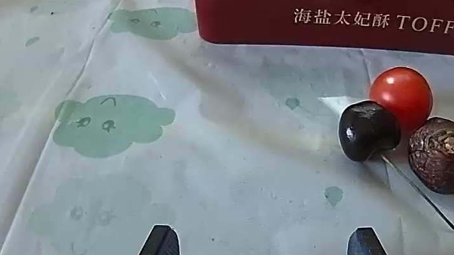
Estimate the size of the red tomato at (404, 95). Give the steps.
True size ≈ 3.1 cm
Opposite edges: (381, 73), (428, 118)
Size in the image = √((428 - 381)² + (118 - 73)²) = 65 px
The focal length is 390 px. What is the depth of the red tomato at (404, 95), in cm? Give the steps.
Depth = focal length × true size / size in the image = 390 × 3.1 / 65 = 18.6 cm
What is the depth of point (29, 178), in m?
0.167
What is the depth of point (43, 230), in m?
0.149
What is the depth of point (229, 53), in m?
0.227
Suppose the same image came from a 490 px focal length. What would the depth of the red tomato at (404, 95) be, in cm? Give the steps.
Depth = focal length × true size / size in the image = 490 × 3.1 / 65 = 23.4 cm
